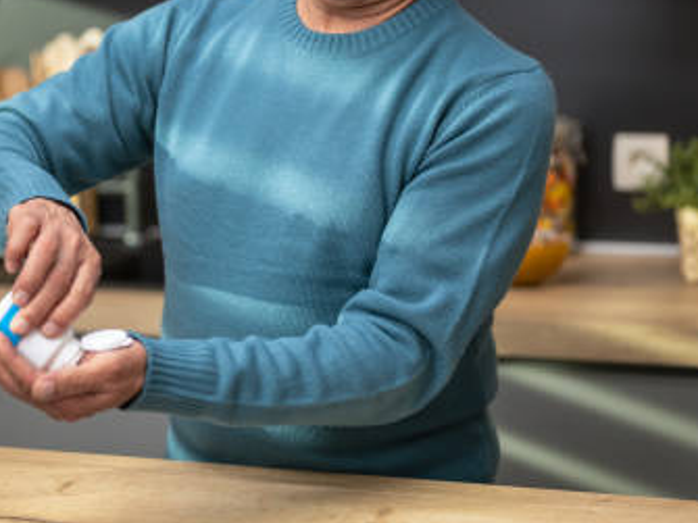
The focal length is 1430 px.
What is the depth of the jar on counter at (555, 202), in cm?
264.5
